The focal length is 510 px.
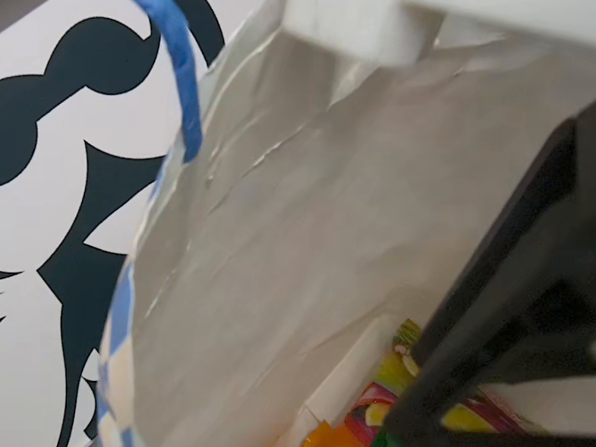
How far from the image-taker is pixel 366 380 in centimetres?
34.6

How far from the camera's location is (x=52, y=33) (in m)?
0.458

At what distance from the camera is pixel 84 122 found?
49.2 centimetres

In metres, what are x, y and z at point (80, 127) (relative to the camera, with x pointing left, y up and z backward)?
(0.223, 0.093, -0.489)

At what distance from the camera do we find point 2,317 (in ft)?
1.534

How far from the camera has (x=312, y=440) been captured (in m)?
0.320

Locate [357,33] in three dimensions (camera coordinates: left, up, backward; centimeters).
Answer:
(-1.0, 3.4, -10.4)

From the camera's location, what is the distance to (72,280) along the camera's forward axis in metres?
0.507

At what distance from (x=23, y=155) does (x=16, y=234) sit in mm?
75

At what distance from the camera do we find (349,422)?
322 millimetres

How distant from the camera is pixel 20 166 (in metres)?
0.457

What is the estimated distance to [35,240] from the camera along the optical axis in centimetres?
47.7

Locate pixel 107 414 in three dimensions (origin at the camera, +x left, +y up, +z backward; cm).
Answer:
(3.4, -3.2, -8.4)
